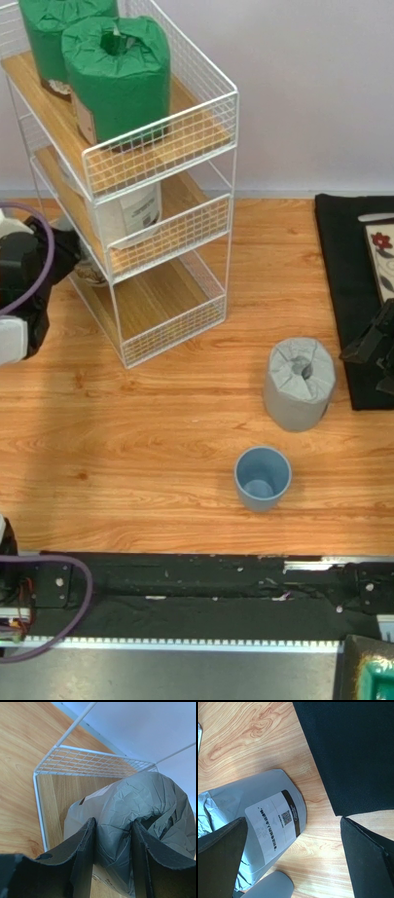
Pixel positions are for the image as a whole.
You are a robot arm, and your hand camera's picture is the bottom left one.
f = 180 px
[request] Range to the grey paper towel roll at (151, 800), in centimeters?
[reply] 13.7
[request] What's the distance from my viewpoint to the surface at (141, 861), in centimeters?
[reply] 9.5
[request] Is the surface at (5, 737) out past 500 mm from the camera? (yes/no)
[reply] No.
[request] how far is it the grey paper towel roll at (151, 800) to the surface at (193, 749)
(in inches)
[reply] 12.0
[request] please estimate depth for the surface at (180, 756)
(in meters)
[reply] 0.388
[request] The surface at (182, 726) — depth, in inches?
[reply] 12.9
